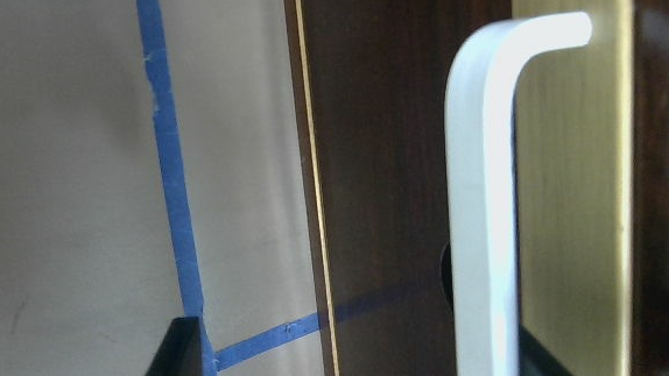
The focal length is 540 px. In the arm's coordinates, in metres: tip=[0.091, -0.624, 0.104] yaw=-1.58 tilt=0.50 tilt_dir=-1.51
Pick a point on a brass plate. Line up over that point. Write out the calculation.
Brass plate: pixel (574, 99)
Spot straight below the gripper: (217, 247)
Gap right in the image ≈ 0.035 m
Gap up in the image ≈ 0.068 m
Image right, in the arm's axes = (cos(yaw), sin(yaw)) = (cos(-1.58), sin(-1.58)) = (-0.009, -1.000)
Image up, in the arm's axes = (-sin(yaw), cos(yaw)) = (1.000, -0.009)
Move = gap right * image right + gap up * image up = 0.035 * (-0.009, -1.000) + 0.068 * (1.000, -0.009) = (0.068, -0.036) m
Target = tip + move = (0.091, -0.624) + (0.068, -0.036) = (0.159, -0.660) m
Distance to move = sqrt(0.068^2 + (-0.036)^2) = 0.077 m
Lined up to begin with (within 0.02 m)? 0.077 >= 0.02, so no
